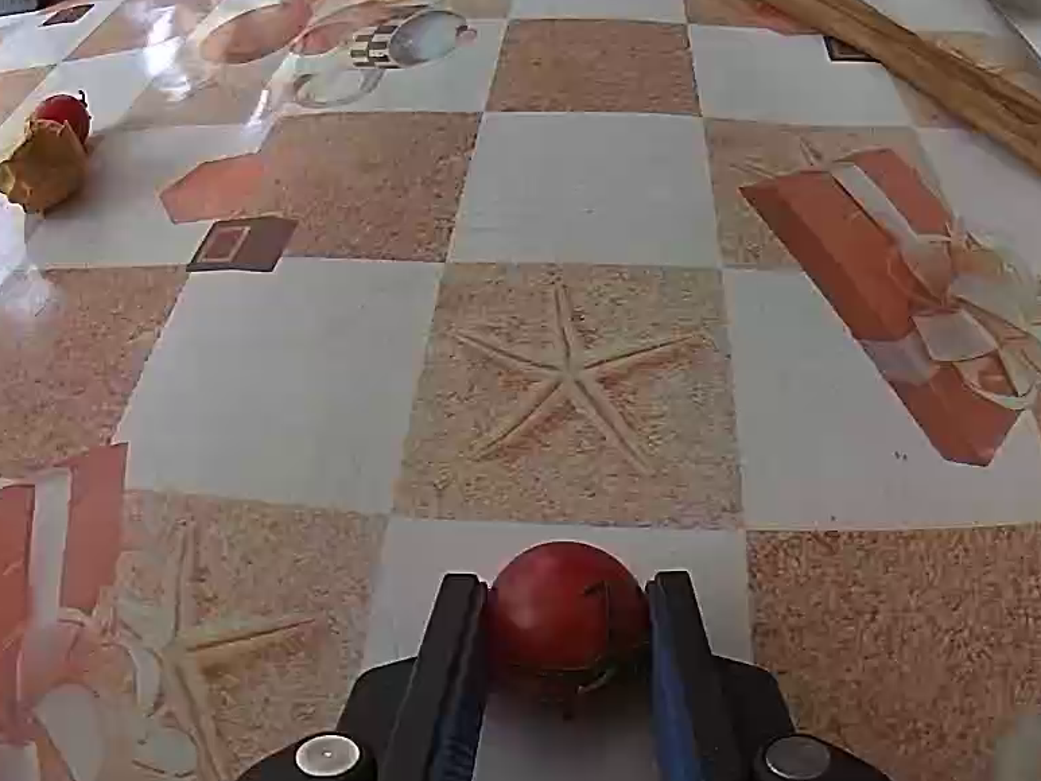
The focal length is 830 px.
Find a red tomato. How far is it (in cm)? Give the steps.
Location: (566, 617)
Endpoints: (521, 555), (606, 683)
Size in pixels = sqrt((606 - 521)^2 + (683 - 555)^2) = 154 px
Actual size ≈ 2.1 cm
Depth = focal length * actual size / size in pixels = 830 * 2.1 / 154 = 11.3 cm
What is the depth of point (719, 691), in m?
0.09
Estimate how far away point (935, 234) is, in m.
0.19
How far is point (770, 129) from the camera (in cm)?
21.6
